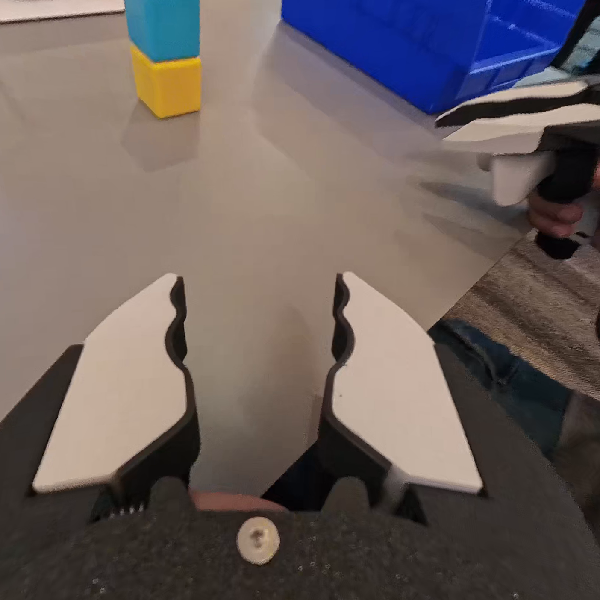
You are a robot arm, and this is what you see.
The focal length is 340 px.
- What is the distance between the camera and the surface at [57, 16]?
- Looks like 0.341 meters.
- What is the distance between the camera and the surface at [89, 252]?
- Looks like 0.190 meters.
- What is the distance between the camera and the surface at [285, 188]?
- Looks like 0.265 meters.
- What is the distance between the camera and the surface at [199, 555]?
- Looks like 0.046 meters.
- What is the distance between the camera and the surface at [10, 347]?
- Looks like 0.150 meters.
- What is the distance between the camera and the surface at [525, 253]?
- Looks like 1.524 meters.
